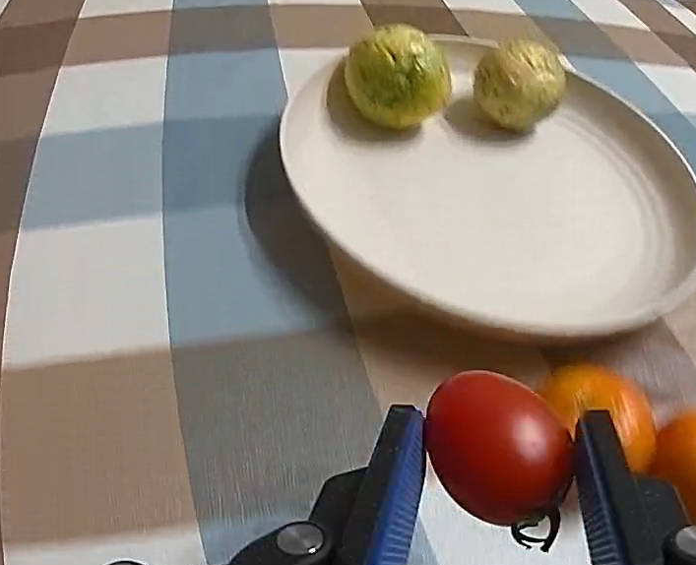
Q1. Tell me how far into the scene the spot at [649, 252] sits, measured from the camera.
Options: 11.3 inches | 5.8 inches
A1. 11.3 inches

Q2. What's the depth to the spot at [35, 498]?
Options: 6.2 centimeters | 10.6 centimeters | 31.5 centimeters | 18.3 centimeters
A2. 18.3 centimeters

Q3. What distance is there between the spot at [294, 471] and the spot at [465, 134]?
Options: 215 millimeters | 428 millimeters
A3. 215 millimeters

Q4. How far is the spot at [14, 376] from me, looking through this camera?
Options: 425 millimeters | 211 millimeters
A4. 211 millimeters

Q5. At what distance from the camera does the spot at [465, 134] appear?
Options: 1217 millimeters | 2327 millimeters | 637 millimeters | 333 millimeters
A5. 333 millimeters

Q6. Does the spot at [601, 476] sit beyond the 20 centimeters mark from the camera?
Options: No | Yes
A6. No

